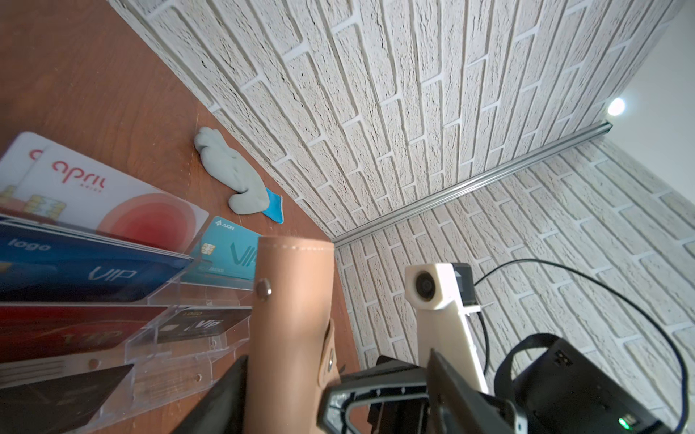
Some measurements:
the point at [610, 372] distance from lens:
55.5 cm
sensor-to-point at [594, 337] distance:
58.9 cm
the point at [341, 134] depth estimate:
58.1 cm
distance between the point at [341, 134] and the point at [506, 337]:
66.0 cm
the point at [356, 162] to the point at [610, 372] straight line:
75.3 cm
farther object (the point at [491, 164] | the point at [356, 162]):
the point at [491, 164]
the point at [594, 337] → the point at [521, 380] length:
63.3 cm
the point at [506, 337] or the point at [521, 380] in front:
the point at [521, 380]
